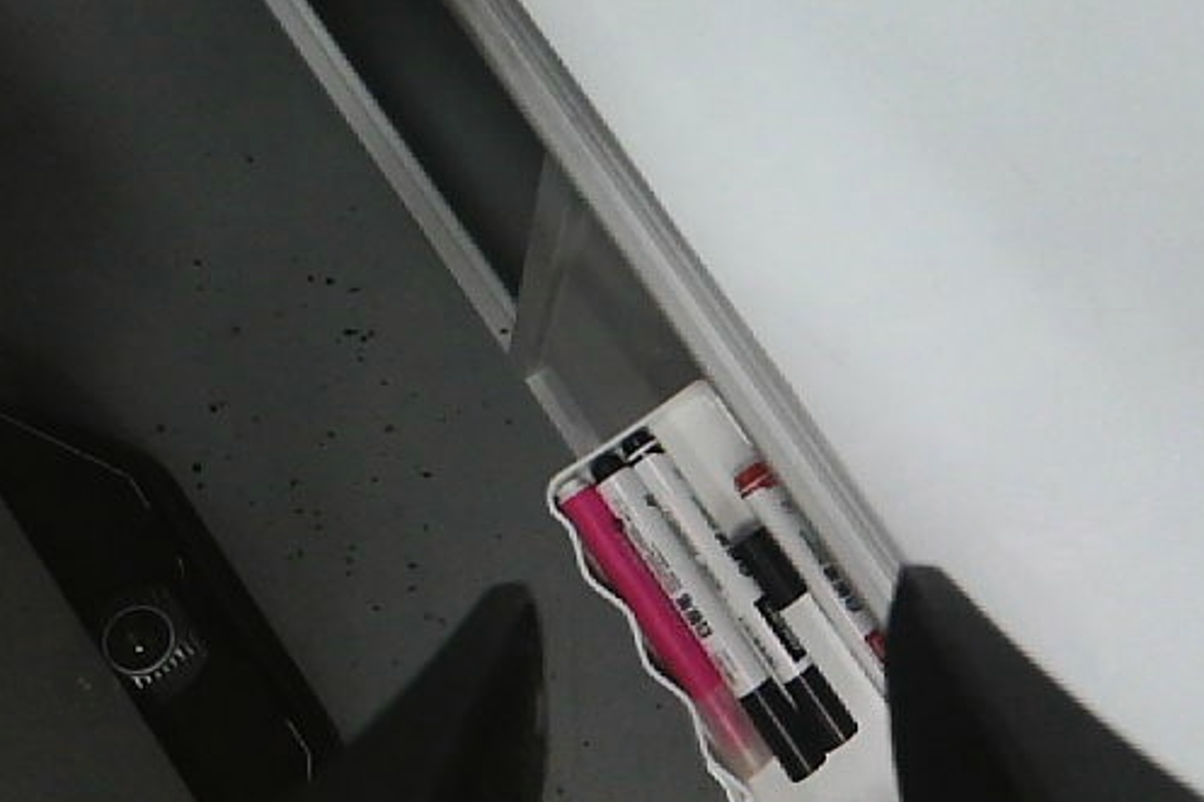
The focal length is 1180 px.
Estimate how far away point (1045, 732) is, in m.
0.083
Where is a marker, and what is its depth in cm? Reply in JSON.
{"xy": [669, 638], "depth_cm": 45.5}
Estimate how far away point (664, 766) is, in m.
1.097
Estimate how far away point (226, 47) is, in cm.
119.2
